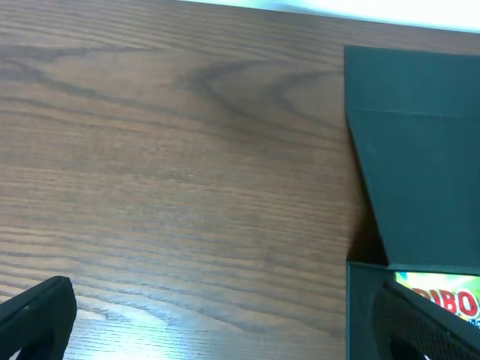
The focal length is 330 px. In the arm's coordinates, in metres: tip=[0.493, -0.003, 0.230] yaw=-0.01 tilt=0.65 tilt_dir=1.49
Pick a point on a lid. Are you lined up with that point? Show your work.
Lid: pixel (448, 153)
Spot straight below the gripper: (206, 259)
Offset right in the image ≈ 0.245 m
Offset up in the image ≈ 0.108 m
Image right, in the arm's axes = (cos(yaw), sin(yaw)) = (cos(-0.01), sin(-0.01)) = (1.000, -0.010)
Image up, in the arm's axes = (-sin(yaw), cos(yaw)) = (0.010, 1.000)
Move = offset right · image right + offset up · image up = 0.245 · (1.000, -0.010) + 0.108 · (0.010, 1.000) = (0.246, 0.106) m
New position = tip + move = (0.493, -0.003) + (0.246, 0.106) = (0.739, 0.103) m
Distance to move = √(0.246² + 0.106²) = 0.268 m
Lined up (within 0.02 m)? 0.268 ≥ 0.02, so no
